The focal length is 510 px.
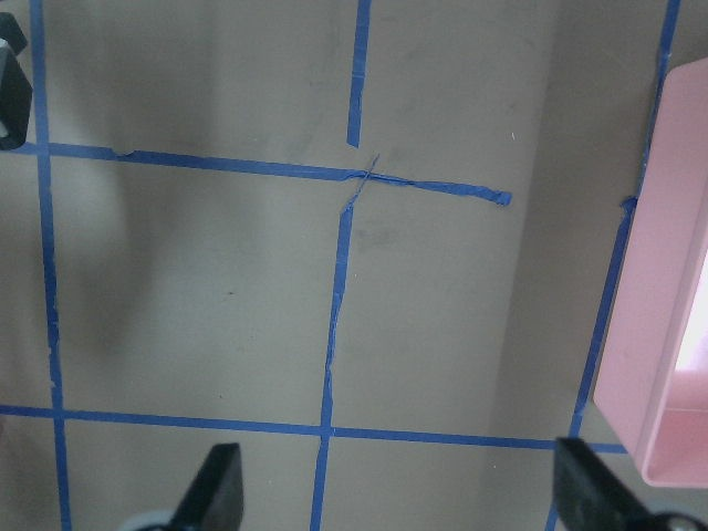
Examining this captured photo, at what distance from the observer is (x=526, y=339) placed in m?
0.461

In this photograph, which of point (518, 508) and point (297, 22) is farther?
point (518, 508)

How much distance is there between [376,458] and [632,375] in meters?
0.236

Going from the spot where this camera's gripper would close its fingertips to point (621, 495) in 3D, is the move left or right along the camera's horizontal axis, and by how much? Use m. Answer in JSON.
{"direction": "right", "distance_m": 0.047}

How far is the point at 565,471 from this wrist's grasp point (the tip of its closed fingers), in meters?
0.050

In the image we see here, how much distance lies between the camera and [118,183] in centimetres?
41.2

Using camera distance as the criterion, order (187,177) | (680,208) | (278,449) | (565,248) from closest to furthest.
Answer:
(680,208) → (187,177) → (565,248) → (278,449)

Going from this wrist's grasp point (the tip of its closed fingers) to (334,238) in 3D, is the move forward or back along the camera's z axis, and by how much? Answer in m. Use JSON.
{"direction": "forward", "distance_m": 0.270}

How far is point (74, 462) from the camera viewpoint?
0.480 m

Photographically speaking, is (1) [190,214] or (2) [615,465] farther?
(2) [615,465]

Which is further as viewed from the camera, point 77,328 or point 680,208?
point 77,328

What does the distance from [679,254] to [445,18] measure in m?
0.243

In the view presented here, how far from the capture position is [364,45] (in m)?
0.391

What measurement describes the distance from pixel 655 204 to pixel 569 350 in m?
0.146

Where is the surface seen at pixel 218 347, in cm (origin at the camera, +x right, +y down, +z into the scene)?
(-12.1, 7.1, 45.4)

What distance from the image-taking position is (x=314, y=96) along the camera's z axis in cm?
40.0

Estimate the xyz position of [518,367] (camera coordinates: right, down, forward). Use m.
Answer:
(0.148, 0.092, 0.469)

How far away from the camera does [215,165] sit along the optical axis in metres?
0.411

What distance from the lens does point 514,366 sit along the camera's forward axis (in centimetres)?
46.8

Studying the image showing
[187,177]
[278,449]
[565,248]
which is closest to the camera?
[187,177]

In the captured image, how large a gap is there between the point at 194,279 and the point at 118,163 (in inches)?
4.33

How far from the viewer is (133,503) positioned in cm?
49.4

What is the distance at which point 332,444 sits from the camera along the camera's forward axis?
0.484 metres

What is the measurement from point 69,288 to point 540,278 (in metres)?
0.404

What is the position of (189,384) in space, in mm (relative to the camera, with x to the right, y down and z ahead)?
(-149, 106, 462)

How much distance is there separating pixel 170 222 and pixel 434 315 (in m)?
0.237

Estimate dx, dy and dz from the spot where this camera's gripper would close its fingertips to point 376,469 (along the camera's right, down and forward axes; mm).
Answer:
(8, 136, 332)
